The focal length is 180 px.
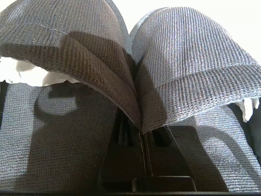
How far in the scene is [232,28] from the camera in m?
0.388

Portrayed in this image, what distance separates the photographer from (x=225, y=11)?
374 millimetres

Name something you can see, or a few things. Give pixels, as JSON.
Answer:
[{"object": "slippers", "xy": [115, 54]}]

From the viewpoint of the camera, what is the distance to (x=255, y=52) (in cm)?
41.0

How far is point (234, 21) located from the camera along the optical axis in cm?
38.2

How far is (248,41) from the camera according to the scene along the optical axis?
1.312 ft

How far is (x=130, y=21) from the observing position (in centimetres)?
37.0
